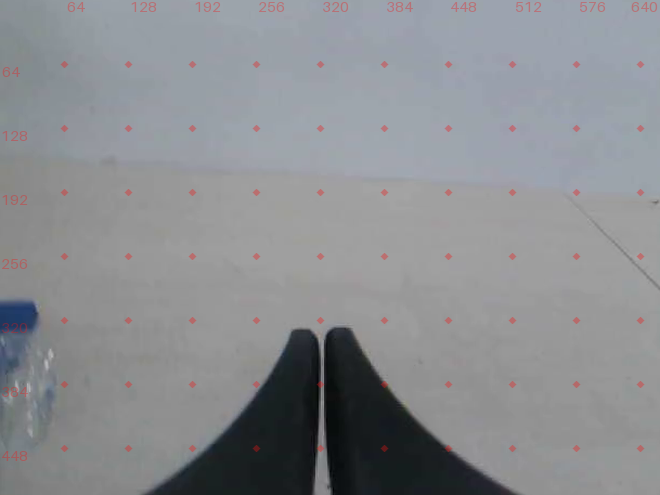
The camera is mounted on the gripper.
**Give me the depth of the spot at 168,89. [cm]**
62.8 cm

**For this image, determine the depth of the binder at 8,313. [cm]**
41.2 cm

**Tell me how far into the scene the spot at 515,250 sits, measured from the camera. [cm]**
57.0 cm

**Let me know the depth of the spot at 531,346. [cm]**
43.9 cm

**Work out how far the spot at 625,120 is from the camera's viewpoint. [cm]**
67.4 cm

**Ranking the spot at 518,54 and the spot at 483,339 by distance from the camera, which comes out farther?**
the spot at 518,54

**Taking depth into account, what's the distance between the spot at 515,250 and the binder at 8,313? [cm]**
47.1 cm

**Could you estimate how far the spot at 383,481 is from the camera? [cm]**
6.5 cm

